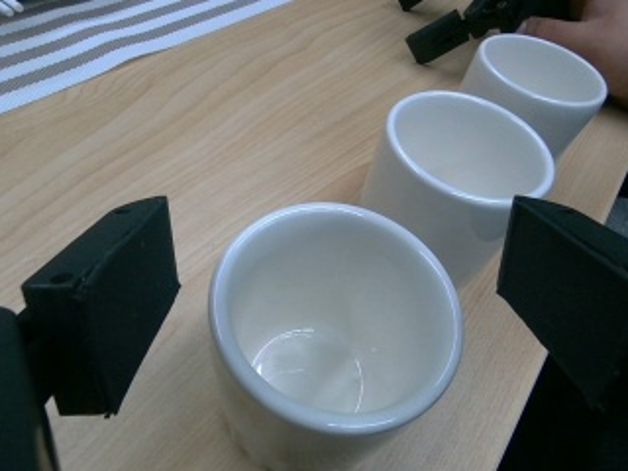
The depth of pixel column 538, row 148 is 160 mm.
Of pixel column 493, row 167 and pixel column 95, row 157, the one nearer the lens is pixel column 493, row 167.
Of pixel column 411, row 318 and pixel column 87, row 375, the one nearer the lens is pixel column 87, row 375.
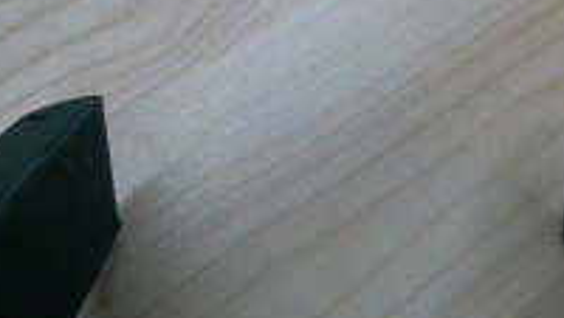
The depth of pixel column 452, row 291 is 96 mm.
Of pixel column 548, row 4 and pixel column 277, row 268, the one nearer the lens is pixel column 277, row 268.
